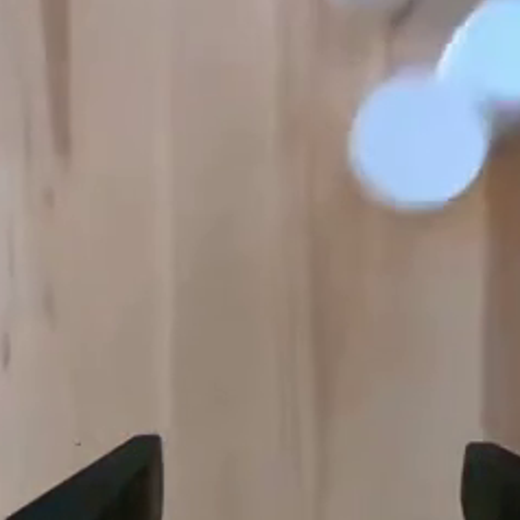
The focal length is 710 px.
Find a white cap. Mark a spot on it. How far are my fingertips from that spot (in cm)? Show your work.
Where the fingertips would meet: at (326, 479), depth ≈ 11.0 cm
White cap: at (418, 138), depth ≈ 23.3 cm
Forward = object depth − fingertip depth = 23.3 − 11.0 = 12.3 cm
Right of the fingertips ≈ 4.2 cm
Down from the fingertips ≈ -9.1 cm
Distance = √(forward² + right² + down²) = √(12.3² + 4.2² + (-9.1)²) = 15.9 cm
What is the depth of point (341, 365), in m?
0.31
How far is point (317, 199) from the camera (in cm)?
30.3
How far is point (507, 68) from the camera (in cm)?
22.4
